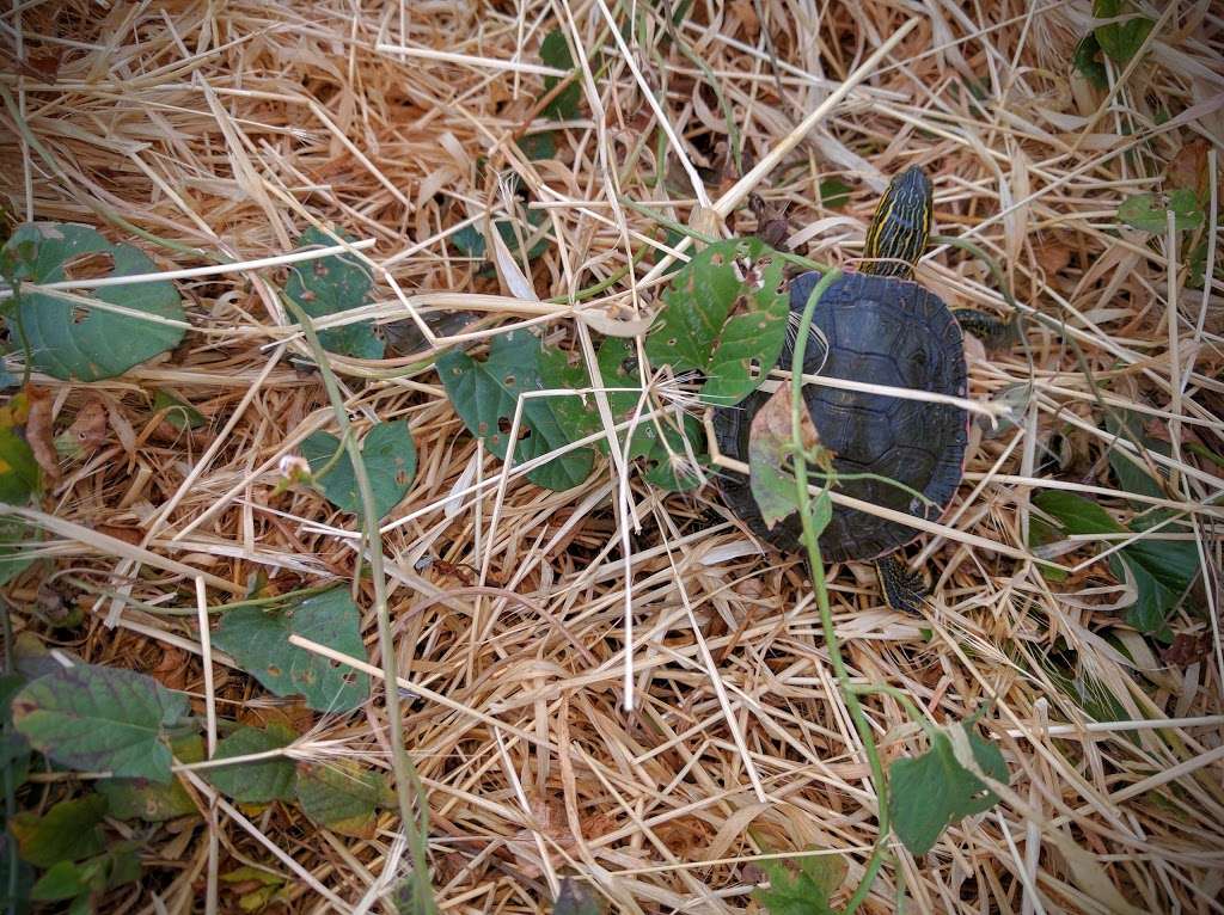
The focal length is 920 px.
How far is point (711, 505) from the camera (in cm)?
40.6
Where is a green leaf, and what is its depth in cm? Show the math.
Location: (101, 719)
Edges: (12, 704), (164, 731)
Size in the image = √((164 - 12)² + (731 - 704)²) = 154 px
True size ≈ 5.4 cm
Depth = focal length × true size / size in the image = 920 × 5.4 / 154 = 32.3 cm
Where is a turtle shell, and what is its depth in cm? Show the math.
Location: (868, 421)
Edges: (828, 560), (903, 282)
Size in the image = √((903 - 828)² + (560 - 282)²) = 288 px
True size ≈ 12.3 cm
Depth = focal length × true size / size in the image = 920 × 12.3 / 288 = 39.3 cm
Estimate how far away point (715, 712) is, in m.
0.384
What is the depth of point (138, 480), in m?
0.380
